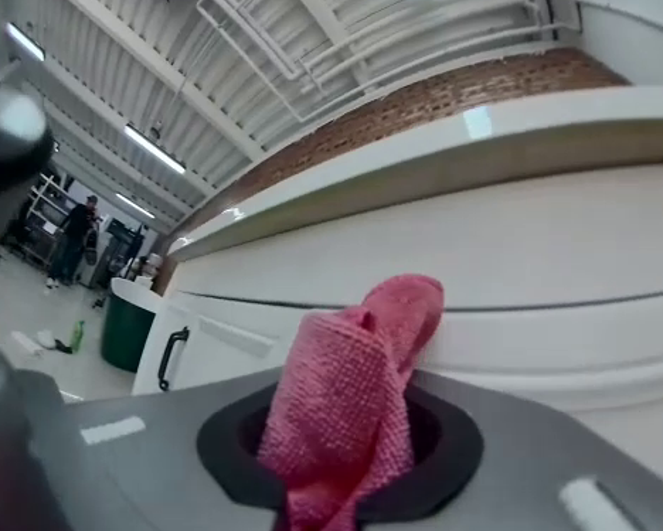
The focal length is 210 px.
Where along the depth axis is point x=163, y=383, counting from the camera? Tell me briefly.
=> That's 29.4cm.
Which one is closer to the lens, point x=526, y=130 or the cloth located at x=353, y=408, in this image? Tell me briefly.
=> The cloth located at x=353, y=408 sits closer.
